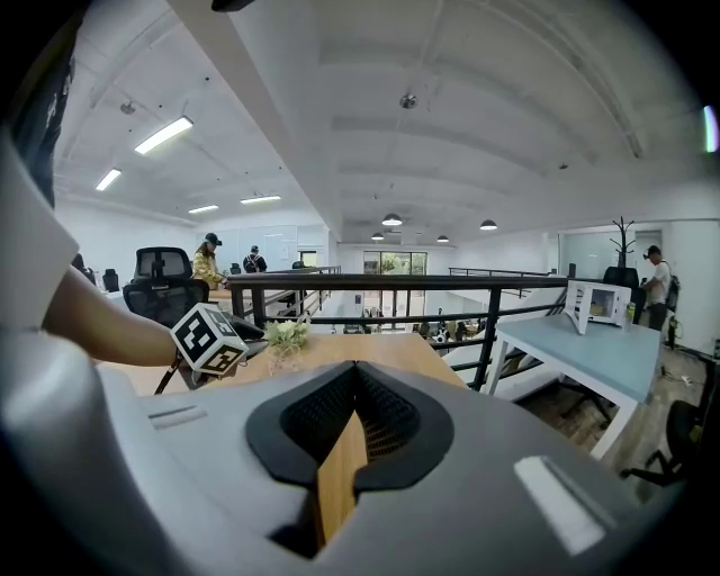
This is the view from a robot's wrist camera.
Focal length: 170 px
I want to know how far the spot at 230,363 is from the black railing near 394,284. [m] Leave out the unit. 0.75
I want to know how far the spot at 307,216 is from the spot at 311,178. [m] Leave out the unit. 3.41
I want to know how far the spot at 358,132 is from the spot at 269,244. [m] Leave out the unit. 4.15
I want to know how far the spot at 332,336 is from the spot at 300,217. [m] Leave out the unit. 5.33
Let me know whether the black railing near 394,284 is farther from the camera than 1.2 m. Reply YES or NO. NO
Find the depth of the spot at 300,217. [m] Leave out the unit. 5.17
